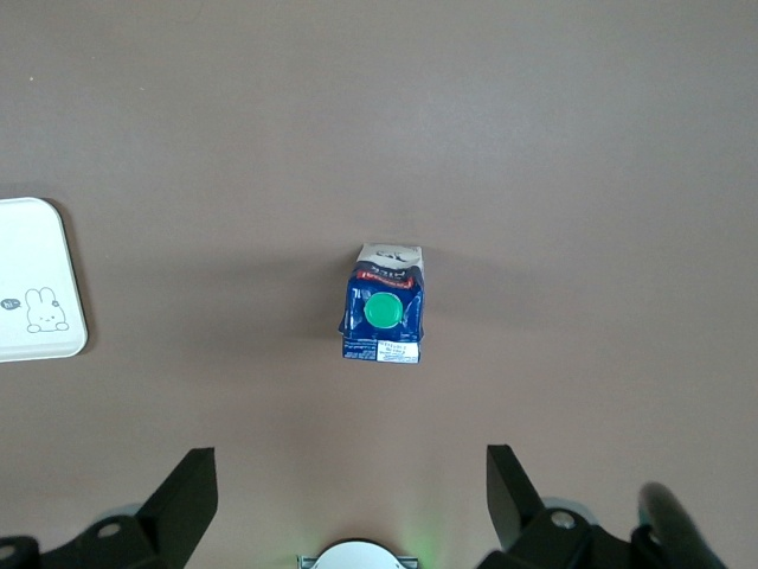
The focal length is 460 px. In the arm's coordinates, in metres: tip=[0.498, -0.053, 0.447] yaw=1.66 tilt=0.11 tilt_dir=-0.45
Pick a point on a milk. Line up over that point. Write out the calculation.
Milk: pixel (384, 309)
Going straight down, the gripper lands at: (382, 295)
Offset right in the image ≈ 0.002 m
Offset up in the image ≈ -0.012 m
Image right, in the arm's axes = (cos(yaw), sin(yaw)) = (cos(1.66), sin(1.66)) = (-0.089, 0.996)
Image up, in the arm's axes = (-sin(yaw), cos(yaw)) = (-0.996, -0.089)
Move = offset right × image right + offset up × image up = 0.002 × (-0.089, 0.996) + (-0.012) × (-0.996, -0.089) = (0.012, 0.003) m
New position = tip + move = (0.498, -0.053) + (0.012, 0.003) = (0.510, -0.050) m
Distance to move = √(0.012² + 0.003²) = 0.012 m
Lined up already (within 0.02 m)? 0.012 < 0.02, so yes
